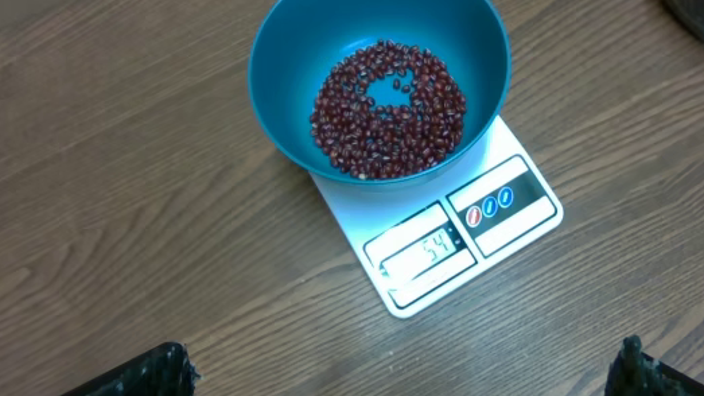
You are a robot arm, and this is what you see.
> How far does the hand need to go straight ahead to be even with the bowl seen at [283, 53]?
Around 10.0 in
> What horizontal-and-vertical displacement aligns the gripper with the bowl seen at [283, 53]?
Left: 3.4 in / up: 1.5 in
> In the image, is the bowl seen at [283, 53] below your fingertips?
No
